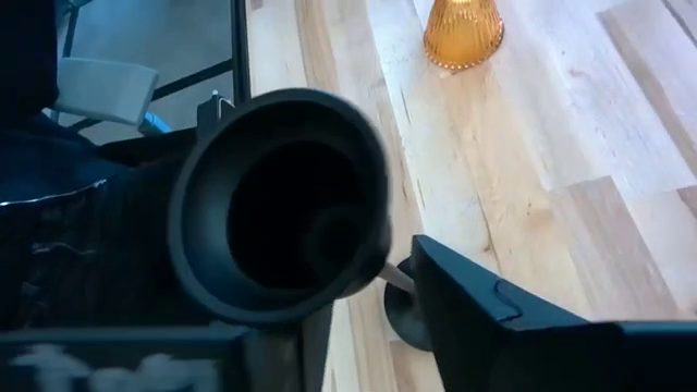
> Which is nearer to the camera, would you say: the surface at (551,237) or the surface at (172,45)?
The surface at (551,237)
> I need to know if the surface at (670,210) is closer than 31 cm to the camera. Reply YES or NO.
YES
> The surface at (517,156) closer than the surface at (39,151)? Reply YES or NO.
YES
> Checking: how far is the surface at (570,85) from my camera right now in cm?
27.0 cm
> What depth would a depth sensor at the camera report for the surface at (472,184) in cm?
27.1 cm
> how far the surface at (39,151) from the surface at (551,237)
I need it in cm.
74.5 cm
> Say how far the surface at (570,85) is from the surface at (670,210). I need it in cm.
11.1 cm
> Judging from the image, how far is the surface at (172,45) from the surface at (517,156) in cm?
215.8 cm
